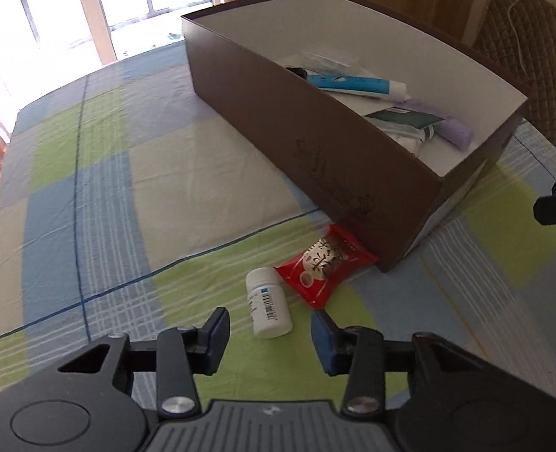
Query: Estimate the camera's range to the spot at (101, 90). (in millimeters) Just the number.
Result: 422
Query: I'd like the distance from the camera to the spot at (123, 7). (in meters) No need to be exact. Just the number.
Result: 1.67
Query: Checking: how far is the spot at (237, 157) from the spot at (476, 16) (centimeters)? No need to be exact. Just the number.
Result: 103
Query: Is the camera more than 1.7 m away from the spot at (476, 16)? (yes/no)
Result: no
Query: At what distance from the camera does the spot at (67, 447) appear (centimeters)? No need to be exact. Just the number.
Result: 4
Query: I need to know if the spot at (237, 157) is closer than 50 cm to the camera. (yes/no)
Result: yes
